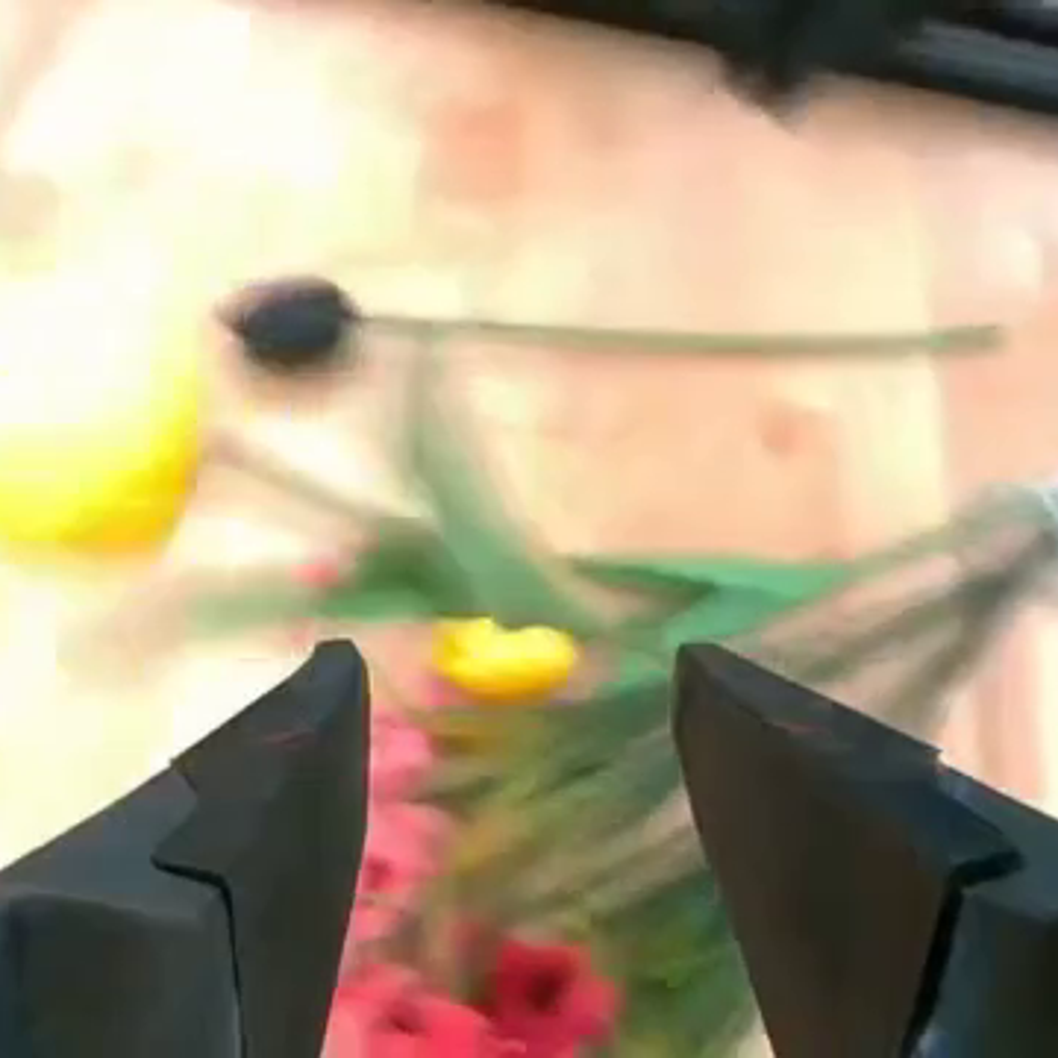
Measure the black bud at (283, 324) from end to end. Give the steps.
Real span ≈ 4.6 cm
Opposite edges: (227, 324), (357, 324)
Span in the image = 357 - 227 = 130 px
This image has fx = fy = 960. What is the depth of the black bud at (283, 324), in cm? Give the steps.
Depth = focal length * real span / span in the image = 960 * 4.6 / 130 = 34.0 cm
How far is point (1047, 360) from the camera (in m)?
0.406
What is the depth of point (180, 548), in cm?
33.0
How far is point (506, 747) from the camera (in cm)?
31.2
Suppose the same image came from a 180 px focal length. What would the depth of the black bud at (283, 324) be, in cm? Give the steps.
Depth = focal length * real span / span in the image = 180 * 4.6 / 130 = 6.4 cm
